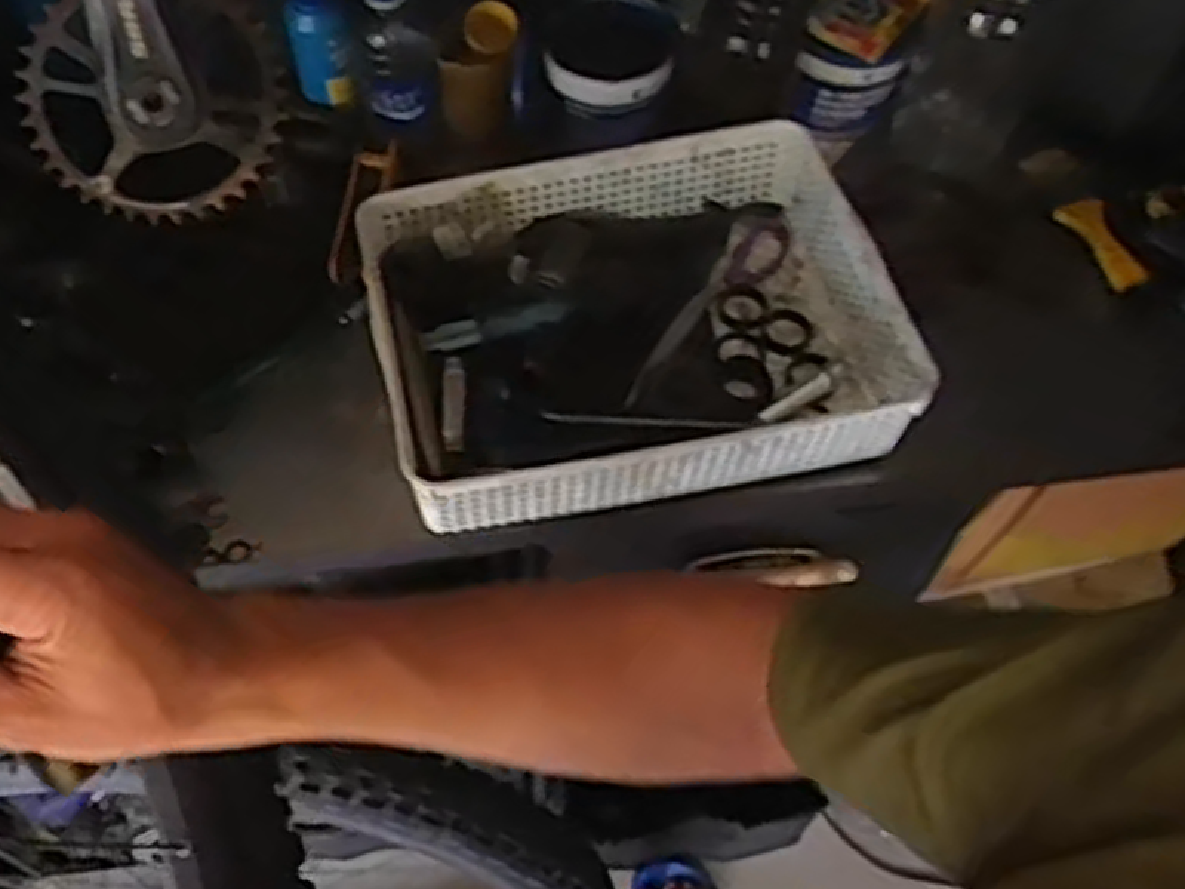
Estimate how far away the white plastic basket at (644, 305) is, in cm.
77.9
